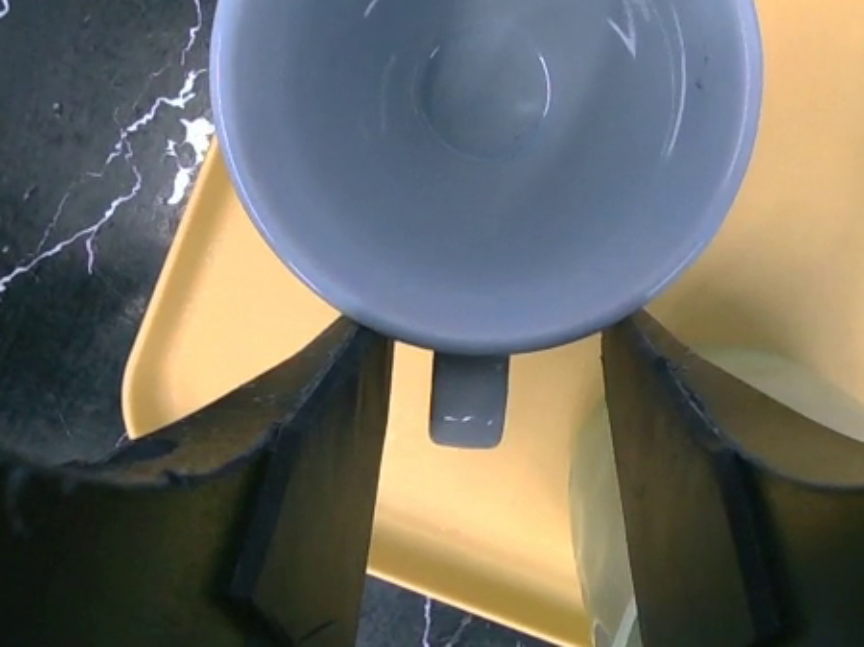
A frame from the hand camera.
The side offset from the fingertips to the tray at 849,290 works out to 10.4 cm right.
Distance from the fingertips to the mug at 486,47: 5.2 cm.
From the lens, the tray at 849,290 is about 22.1 cm away.
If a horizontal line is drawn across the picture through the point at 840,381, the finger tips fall above it.
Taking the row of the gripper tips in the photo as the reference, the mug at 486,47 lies above it.
